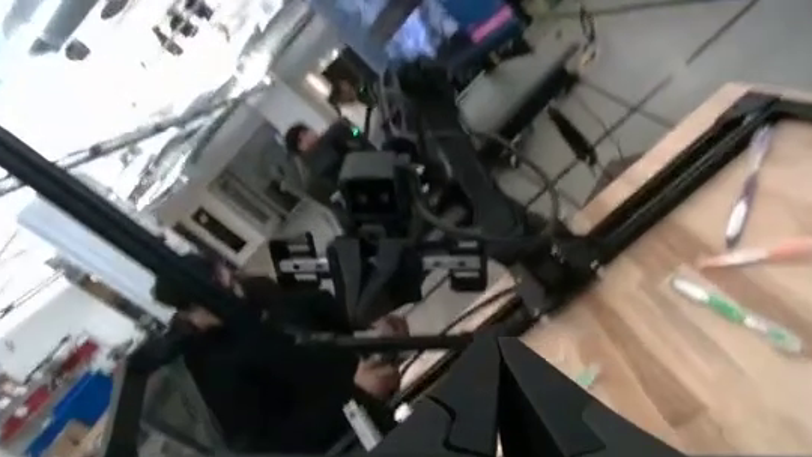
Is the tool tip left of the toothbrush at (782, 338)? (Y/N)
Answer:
Y
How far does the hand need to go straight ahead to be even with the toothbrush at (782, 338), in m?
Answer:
about 0.300 m
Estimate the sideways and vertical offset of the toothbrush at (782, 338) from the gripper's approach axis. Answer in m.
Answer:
right: 0.293 m / down: 0.158 m
